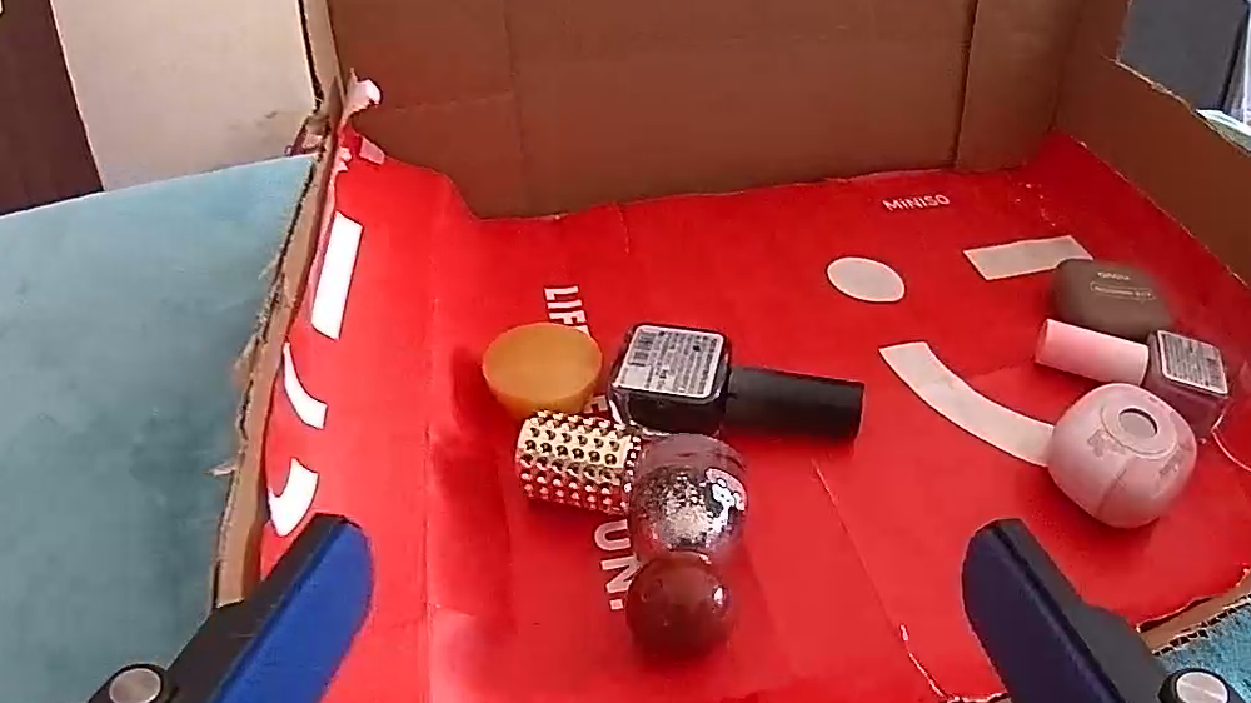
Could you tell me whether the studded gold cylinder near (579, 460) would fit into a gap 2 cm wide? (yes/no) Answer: No.
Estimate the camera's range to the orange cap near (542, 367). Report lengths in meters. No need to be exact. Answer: 0.23 m.
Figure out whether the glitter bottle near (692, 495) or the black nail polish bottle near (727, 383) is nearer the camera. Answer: The glitter bottle.
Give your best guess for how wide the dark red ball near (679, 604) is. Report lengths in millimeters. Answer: 25 mm.
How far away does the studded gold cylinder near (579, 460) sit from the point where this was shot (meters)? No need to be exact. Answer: 0.20 m.
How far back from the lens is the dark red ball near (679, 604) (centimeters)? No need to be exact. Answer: 17 cm.
